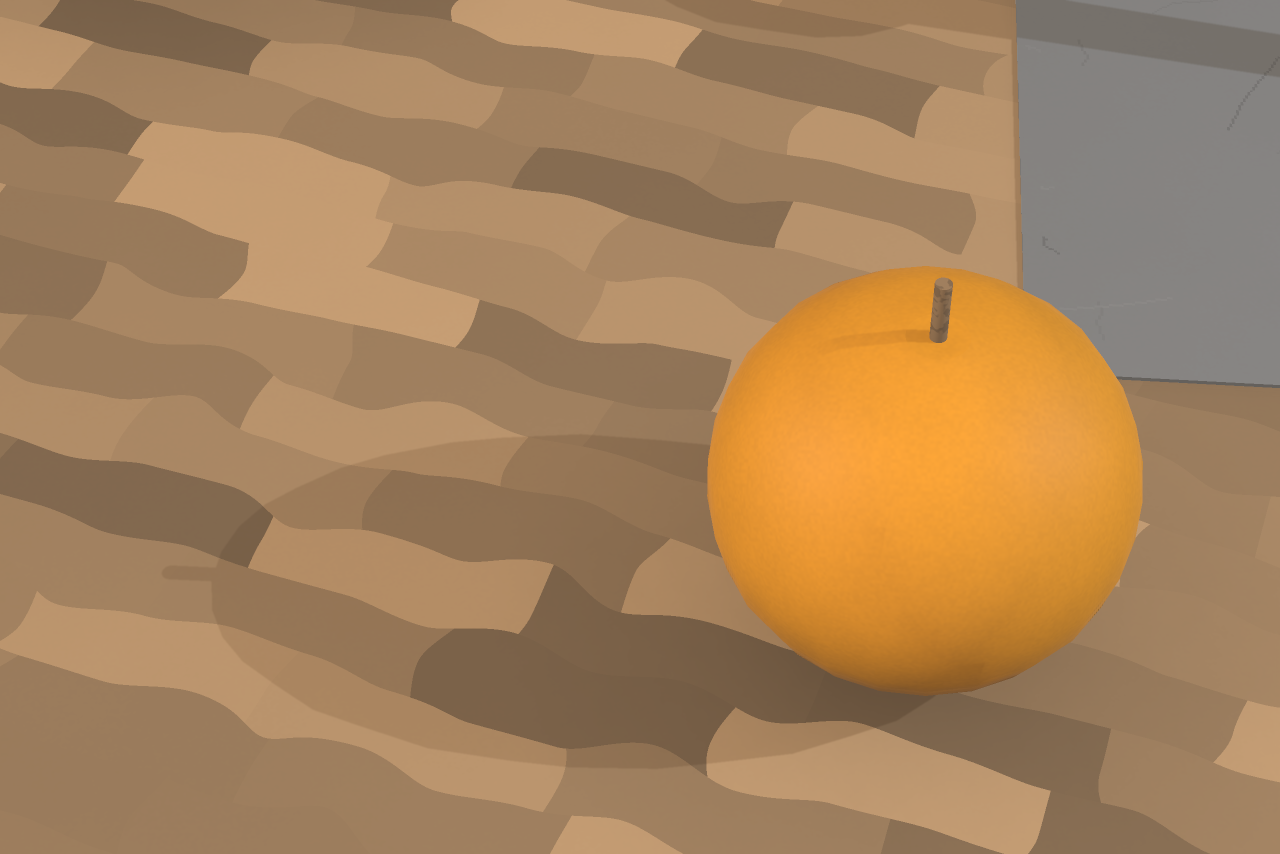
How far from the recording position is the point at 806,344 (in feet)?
1.238

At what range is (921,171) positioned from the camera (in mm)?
485

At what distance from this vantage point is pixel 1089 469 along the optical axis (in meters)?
0.369

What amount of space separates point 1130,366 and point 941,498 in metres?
0.099

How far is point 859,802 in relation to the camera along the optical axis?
38.9cm

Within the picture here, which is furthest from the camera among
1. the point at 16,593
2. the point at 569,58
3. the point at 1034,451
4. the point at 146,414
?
the point at 569,58

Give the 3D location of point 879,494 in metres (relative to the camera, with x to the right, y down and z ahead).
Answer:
(0.033, 0.009, 0.363)

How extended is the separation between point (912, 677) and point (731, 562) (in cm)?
3.1

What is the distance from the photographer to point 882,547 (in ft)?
1.194

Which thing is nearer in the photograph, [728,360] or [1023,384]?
[1023,384]

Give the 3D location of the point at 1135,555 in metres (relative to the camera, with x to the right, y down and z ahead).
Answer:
(0.078, 0.020, 0.421)

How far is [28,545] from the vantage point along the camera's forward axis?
0.424 meters

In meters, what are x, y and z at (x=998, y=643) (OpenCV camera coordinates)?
(0.050, 0.030, 0.372)

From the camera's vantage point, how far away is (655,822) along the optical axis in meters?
0.386

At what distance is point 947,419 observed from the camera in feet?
1.193

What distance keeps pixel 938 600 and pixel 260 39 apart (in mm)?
211

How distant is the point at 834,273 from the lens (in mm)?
467

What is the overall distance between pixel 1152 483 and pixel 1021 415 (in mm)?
74

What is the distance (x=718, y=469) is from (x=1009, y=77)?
5.95 inches

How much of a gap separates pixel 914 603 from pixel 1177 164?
0.151 metres

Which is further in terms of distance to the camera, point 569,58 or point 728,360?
point 569,58

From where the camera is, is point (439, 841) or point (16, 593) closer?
point (439, 841)

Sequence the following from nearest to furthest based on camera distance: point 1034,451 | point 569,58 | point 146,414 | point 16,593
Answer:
point 1034,451
point 16,593
point 146,414
point 569,58
